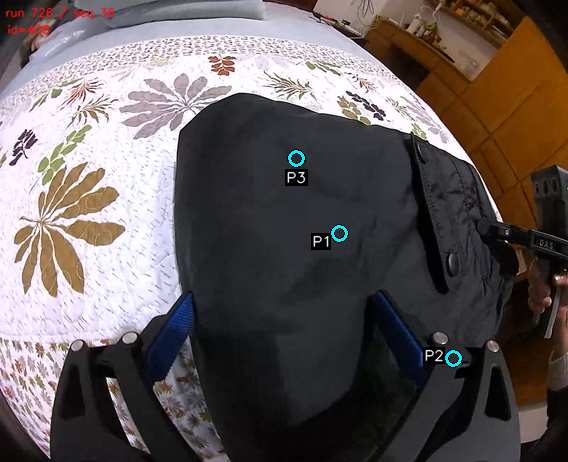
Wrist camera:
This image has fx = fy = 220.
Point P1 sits 10.9 cm from the camera.
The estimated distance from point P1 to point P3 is 4.6 cm.
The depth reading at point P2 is 5.0 cm.
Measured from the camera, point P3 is 11.3 cm away.
